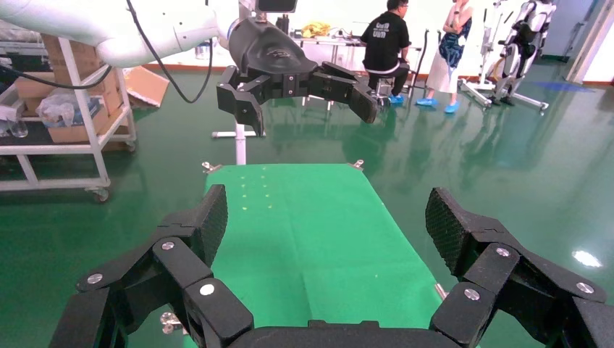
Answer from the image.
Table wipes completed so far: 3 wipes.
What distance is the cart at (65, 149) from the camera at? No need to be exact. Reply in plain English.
The distance between the lens and the cart at (65, 149) is 5 feet.

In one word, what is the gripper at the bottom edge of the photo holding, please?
Nothing

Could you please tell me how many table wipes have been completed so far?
So far, 3 wipes have been completed.

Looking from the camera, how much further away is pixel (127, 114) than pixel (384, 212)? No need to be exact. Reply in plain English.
The offset in depth of pixel (127, 114) relative to pixel (384, 212) is 4 feet.

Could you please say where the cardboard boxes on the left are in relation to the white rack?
Cardboard boxes are on the white rack.

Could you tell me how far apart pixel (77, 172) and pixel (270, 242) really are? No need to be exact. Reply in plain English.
Pixel (270, 242) lies at a distance from pixel (77, 172) of about 6 feet.

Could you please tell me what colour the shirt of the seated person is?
The seated person's shirt is black.

